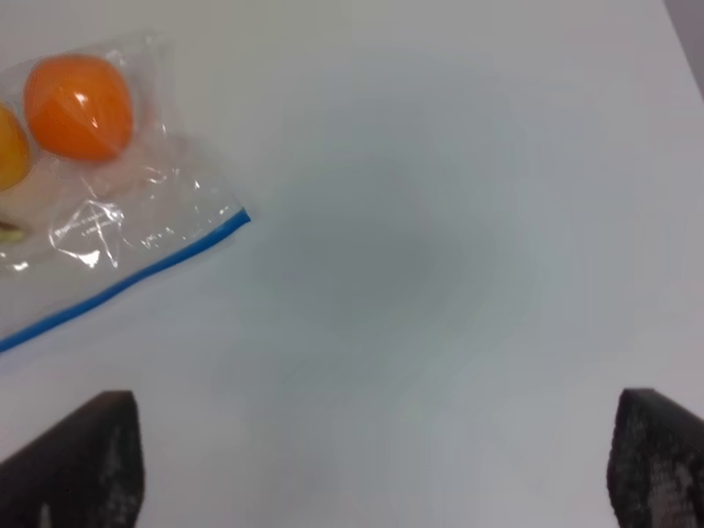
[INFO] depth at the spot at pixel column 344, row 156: 49.2 centimetres
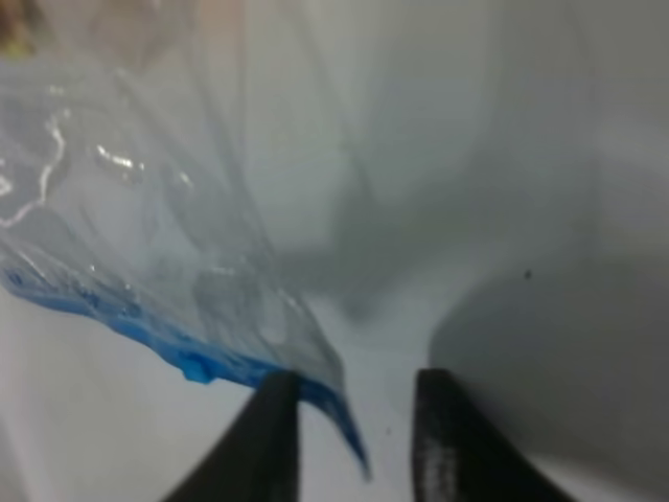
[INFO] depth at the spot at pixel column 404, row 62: 10.0 centimetres
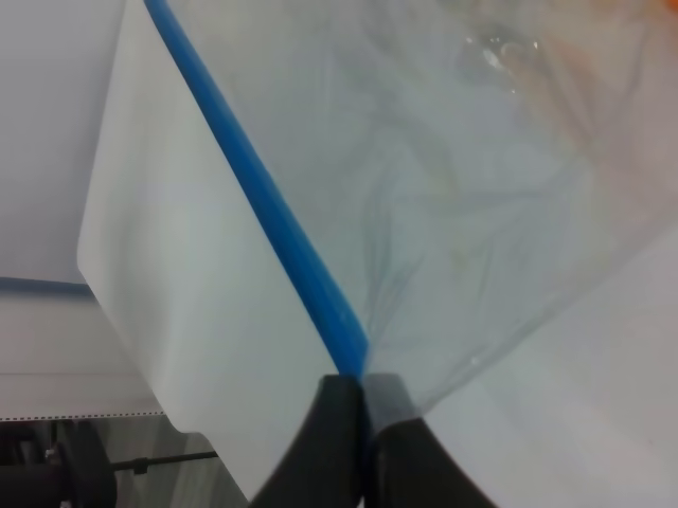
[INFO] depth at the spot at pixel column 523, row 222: 23.8 centimetres
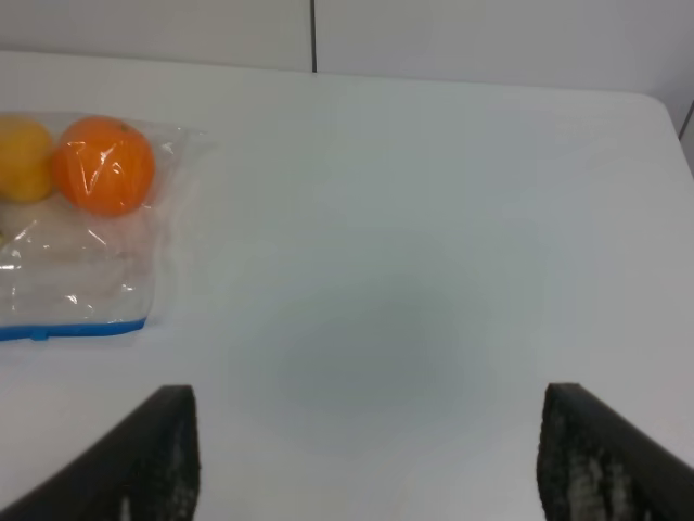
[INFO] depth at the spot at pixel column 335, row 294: 48.2 centimetres
